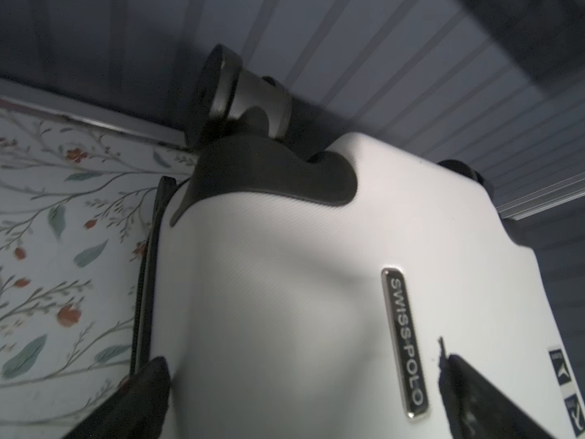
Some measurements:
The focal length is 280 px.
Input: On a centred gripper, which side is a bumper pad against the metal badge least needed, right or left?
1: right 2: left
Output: 2
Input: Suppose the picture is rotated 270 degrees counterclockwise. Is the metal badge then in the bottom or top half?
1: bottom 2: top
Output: 1
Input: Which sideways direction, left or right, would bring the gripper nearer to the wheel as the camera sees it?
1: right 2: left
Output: 2
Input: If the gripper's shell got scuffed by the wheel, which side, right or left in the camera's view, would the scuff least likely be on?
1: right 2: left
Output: 1
